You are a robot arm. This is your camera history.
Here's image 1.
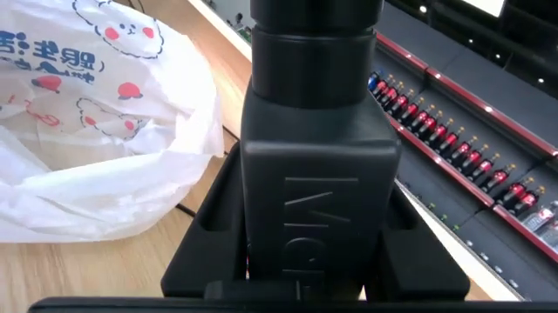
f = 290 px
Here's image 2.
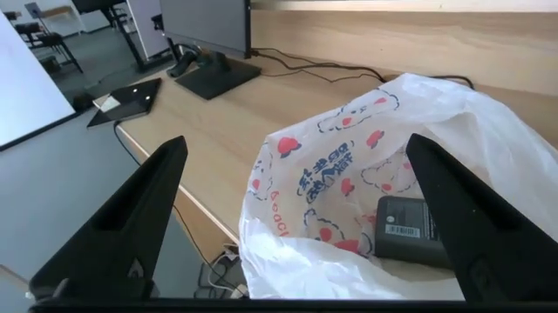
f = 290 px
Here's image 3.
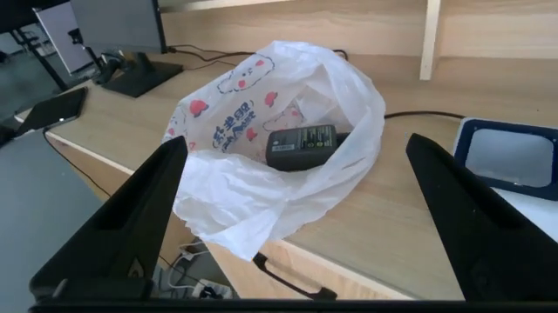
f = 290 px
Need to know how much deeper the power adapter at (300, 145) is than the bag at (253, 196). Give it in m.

My estimate is 0.096 m.

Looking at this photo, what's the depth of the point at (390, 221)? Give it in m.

Its depth is about 0.310 m.

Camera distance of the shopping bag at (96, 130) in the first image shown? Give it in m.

The camera is 0.313 m from the shopping bag at (96, 130) in the first image shown.

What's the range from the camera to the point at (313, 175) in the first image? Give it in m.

It's roughly 0.064 m from the lens.

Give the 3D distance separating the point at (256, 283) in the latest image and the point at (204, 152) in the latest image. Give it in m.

Somewhere around 0.296 m.

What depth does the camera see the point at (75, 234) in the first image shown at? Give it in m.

Its depth is about 0.183 m.

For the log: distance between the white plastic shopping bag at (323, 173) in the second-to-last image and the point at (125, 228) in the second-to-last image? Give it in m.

Just about 0.330 m.

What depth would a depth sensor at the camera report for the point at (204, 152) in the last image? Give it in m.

It's roughly 0.315 m from the lens.

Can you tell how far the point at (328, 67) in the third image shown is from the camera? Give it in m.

It's 0.414 m away.

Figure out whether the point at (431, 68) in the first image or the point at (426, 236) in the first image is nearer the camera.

The point at (426, 236) in the first image is in front.

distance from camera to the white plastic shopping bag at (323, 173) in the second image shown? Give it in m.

The depth is 0.390 m.

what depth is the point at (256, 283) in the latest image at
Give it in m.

The depth is 0.501 m.

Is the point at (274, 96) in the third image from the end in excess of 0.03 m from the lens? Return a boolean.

true

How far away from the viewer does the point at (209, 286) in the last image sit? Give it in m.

Approximately 1.267 m.

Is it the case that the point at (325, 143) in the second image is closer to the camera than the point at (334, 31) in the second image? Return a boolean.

true

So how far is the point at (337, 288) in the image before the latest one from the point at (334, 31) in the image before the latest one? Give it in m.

About 0.592 m, straight-line.

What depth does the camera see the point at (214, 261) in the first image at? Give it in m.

About 0.070 m.

